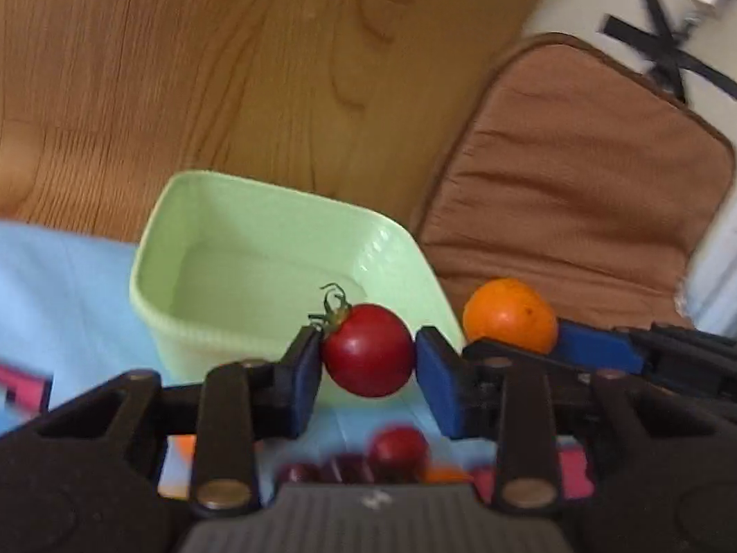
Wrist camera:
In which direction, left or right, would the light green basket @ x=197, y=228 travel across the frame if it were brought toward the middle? Right.
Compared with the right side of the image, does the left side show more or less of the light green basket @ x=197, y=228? More.
